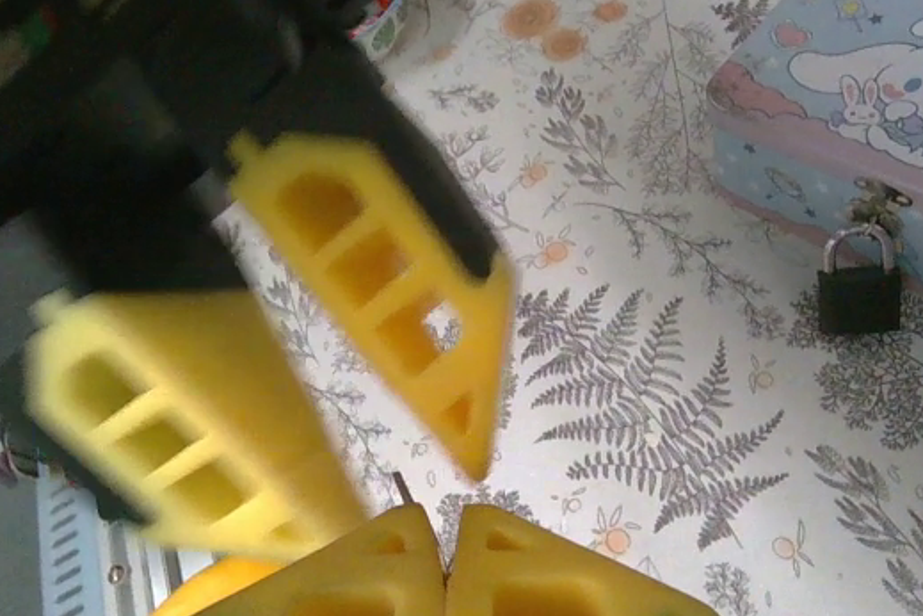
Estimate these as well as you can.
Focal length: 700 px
Give me a length estimate for the tiny blackish padlock. Reply in plain English. -> Roughly 48 mm at its longest.
